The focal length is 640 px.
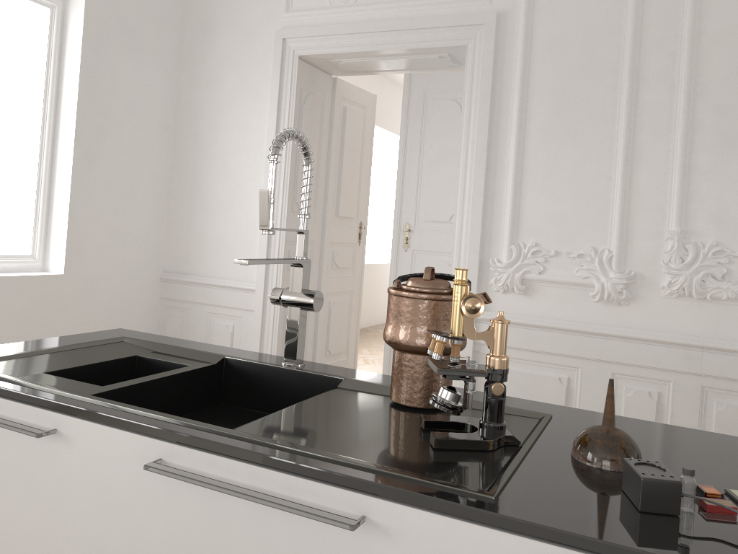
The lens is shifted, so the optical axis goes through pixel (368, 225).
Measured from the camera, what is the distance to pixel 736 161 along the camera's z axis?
10.7 feet

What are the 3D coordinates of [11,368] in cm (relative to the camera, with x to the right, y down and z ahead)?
(-77, 31, 137)

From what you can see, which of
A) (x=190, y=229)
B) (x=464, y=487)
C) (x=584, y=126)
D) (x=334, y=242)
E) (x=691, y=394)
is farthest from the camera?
(x=334, y=242)

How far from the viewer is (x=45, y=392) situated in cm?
119

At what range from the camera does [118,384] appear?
1315 mm

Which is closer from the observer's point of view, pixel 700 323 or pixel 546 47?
pixel 700 323

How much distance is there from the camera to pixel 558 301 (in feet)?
11.9

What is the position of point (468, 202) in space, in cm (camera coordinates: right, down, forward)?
(60, -14, 384)

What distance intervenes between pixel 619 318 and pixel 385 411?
2.60 m

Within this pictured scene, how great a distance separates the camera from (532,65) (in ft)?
12.2

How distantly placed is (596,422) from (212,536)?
75 cm

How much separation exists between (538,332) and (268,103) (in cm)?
239

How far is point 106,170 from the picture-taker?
428cm

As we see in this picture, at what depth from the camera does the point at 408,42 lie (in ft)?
13.3

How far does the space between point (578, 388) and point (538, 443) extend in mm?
2649

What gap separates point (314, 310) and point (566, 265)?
2.40 m

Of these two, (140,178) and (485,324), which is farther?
(140,178)

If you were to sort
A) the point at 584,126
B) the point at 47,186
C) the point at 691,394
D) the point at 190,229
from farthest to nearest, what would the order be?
1. the point at 190,229
2. the point at 47,186
3. the point at 584,126
4. the point at 691,394

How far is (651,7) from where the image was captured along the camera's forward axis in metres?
3.47

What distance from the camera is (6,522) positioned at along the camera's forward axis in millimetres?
1185

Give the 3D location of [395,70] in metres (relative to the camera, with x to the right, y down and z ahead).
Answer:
(0.19, -1.14, 4.66)

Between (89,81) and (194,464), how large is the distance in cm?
370

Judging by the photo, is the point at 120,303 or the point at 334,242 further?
the point at 334,242
